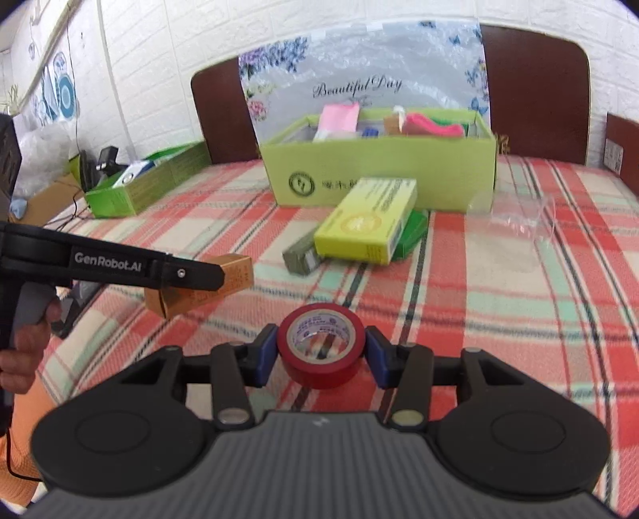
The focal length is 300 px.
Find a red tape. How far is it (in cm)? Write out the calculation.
Location: (329, 317)
Opposite edges: (277, 347), (364, 344)
Apparent span = √((364 - 277)² + (347 - 344)²) = 87 px
True span ≈ 3.9 cm
Distance = focal length × true span / apparent span = 300 × 3.9 / 87 = 13.4 cm
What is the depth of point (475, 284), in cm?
22.5
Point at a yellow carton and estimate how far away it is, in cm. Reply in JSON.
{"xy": [364, 228], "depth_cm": 25.0}
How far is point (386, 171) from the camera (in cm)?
31.9
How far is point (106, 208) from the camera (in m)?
0.56
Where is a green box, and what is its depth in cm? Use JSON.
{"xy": [451, 170], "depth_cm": 28.9}
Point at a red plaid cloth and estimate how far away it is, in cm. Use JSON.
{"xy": [562, 317], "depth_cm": 17.1}
